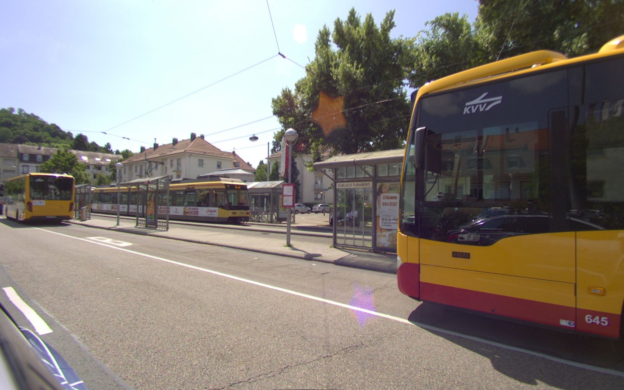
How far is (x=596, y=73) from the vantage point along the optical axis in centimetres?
296

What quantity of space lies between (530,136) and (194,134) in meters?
67.3

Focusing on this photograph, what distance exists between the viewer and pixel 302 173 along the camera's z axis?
188 ft

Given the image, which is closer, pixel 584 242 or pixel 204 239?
pixel 584 242

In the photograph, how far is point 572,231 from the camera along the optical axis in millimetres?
2993

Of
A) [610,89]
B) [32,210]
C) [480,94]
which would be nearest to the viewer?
[610,89]

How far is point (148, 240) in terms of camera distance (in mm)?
11927

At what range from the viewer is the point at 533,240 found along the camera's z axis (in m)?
3.19

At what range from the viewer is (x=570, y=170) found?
119 inches

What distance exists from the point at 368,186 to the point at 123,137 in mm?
18482

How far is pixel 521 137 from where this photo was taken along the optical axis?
341cm

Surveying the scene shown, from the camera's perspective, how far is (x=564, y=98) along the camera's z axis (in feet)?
10.1

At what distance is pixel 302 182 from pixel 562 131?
54322 mm

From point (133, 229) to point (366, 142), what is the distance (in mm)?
14512

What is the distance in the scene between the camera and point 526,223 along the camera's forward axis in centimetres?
327

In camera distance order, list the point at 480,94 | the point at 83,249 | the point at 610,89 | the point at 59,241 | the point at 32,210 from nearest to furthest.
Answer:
the point at 610,89 → the point at 480,94 → the point at 83,249 → the point at 59,241 → the point at 32,210

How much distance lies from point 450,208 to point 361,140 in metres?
17.3

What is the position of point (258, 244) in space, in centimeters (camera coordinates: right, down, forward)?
(-158, 158, 1050)

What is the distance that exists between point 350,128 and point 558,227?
1855cm

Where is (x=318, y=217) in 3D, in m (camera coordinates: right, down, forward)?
(1.29, 2.53, 35.98)

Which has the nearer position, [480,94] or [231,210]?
[480,94]

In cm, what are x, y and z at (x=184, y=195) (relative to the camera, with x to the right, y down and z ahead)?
(-948, 14, 2495)
